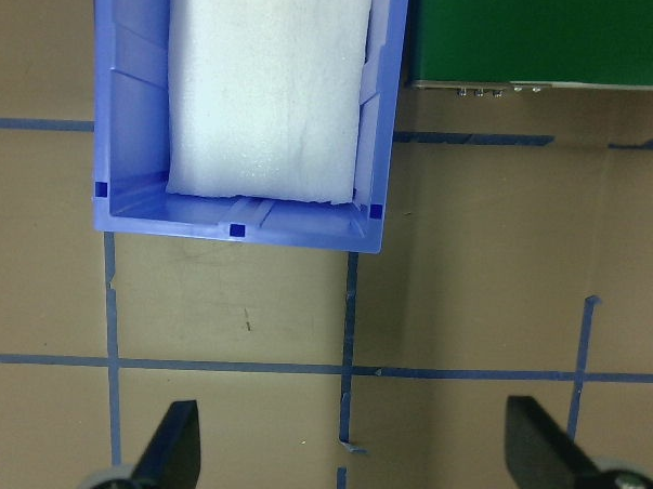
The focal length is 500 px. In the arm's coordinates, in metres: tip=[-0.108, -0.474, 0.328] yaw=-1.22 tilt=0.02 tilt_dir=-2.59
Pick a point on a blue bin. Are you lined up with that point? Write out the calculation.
Blue bin: pixel (131, 201)
Going straight down, the gripper lands at: (322, 242)
Offset right in the image ≈ -0.147 m
Offset up in the image ≈ 0.053 m
Image right, in the arm's axes = (cos(yaw), sin(yaw)) = (cos(-1.22), sin(-1.22)) = (0.344, -0.939)
Image up, in the arm's axes = (-sin(yaw), cos(yaw)) = (0.939, 0.344)
Move = offset right * image right + offset up * image up = -0.147 * (0.344, -0.939) + 0.053 * (0.939, 0.344) = (-0.001, 0.156) m
New position = tip + move = (-0.108, -0.474) + (-0.001, 0.156) = (-0.109, -0.318) m
Length of the move = sqrt((-0.001)^2 + 0.156^2) = 0.156 m
Lined up (within 0.02 m)? 0.156 >= 0.02, so no
